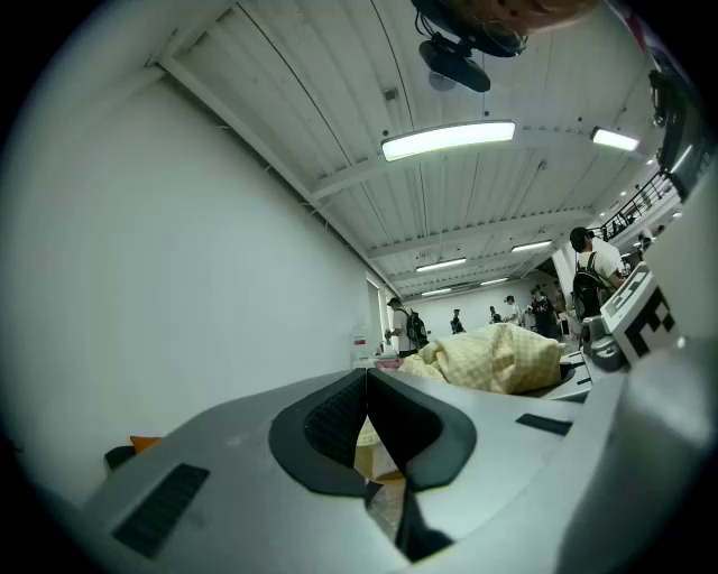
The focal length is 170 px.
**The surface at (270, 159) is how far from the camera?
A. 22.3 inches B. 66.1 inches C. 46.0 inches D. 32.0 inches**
C. 46.0 inches

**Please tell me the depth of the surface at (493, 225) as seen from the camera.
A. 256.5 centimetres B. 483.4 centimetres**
A. 256.5 centimetres

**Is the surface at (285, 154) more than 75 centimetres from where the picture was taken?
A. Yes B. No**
A. Yes

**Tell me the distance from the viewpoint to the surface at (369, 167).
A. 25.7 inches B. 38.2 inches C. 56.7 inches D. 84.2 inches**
C. 56.7 inches

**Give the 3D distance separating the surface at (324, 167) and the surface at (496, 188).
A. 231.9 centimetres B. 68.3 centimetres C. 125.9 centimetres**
A. 231.9 centimetres

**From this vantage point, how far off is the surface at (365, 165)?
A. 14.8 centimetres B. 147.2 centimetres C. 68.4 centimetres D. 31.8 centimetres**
B. 147.2 centimetres

